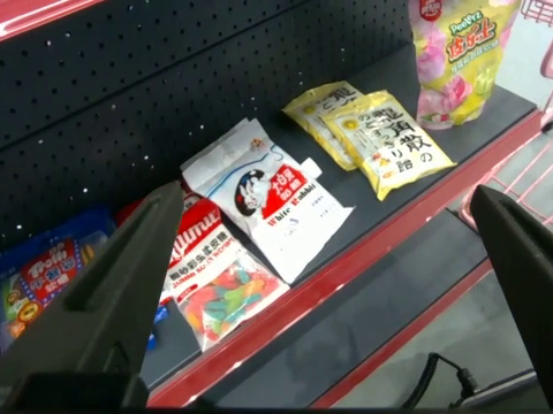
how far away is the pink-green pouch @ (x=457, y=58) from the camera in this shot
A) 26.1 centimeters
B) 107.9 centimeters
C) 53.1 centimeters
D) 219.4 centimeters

C)

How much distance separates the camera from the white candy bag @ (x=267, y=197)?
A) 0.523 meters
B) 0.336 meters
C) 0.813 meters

A)

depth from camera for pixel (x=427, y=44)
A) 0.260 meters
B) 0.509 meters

B)

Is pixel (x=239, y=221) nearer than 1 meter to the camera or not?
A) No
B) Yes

B)

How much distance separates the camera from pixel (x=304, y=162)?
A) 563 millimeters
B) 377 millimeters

A)

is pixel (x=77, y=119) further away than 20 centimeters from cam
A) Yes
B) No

A)

